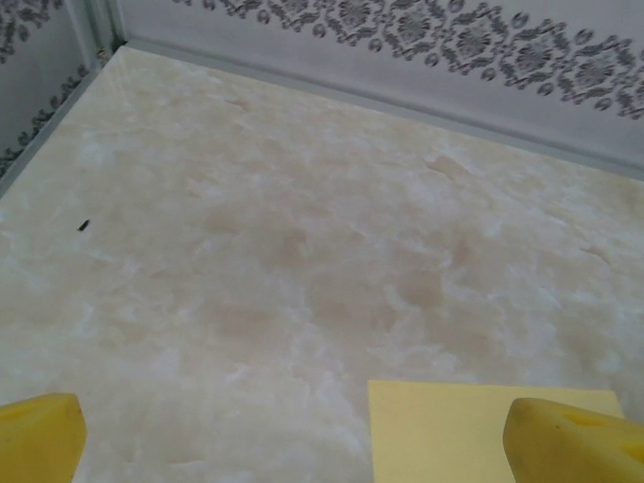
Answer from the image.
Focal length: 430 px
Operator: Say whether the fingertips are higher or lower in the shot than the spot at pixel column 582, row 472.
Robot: higher
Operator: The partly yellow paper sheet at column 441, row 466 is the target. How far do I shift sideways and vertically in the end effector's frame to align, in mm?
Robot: right by 97, then down by 170
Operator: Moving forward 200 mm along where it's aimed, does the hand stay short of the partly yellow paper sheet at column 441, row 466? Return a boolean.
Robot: false
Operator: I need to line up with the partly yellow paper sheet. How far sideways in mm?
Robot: right by 97
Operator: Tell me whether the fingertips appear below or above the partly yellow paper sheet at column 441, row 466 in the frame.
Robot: above
